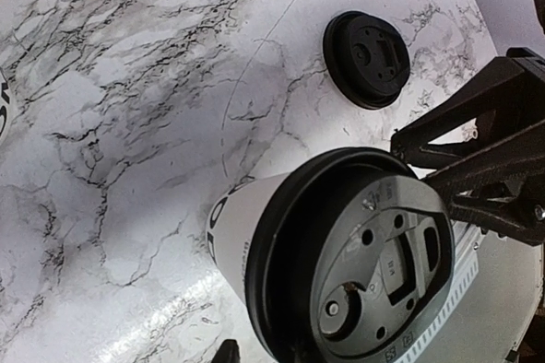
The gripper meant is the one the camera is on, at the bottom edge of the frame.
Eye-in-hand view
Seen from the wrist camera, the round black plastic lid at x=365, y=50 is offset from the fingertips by 3.2 inches right.
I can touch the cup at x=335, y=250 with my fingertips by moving 0.7 inches right, 1.5 inches up and 0.2 inches forward.
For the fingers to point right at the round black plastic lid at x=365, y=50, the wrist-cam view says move up.
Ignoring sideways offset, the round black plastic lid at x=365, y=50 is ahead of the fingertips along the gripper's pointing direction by 7.4 inches.
